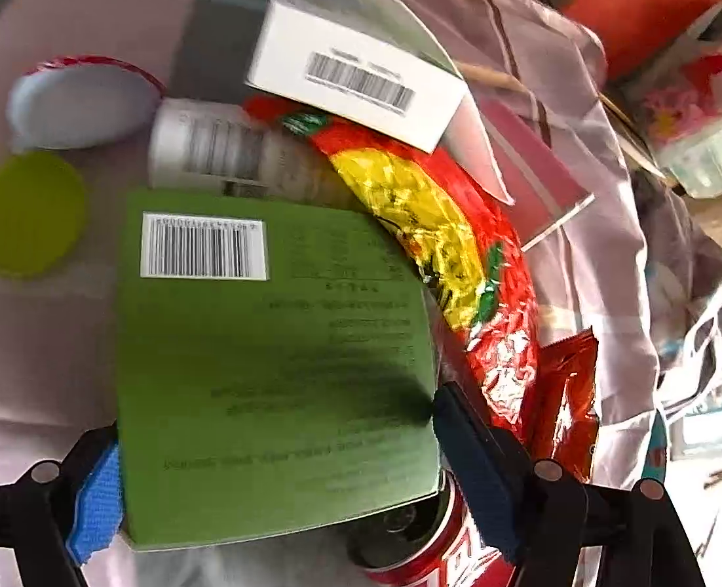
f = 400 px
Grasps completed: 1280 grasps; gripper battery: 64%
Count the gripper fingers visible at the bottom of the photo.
There are two gripper fingers.
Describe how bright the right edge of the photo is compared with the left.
The right edge is brighter, with some areas washed out to white.
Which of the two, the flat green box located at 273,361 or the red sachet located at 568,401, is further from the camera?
The red sachet, by depth.
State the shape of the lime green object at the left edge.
It is round, like a disc.
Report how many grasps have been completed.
1280 grasps have been completed.
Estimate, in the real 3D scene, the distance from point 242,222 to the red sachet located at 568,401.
I get 0.167 m.
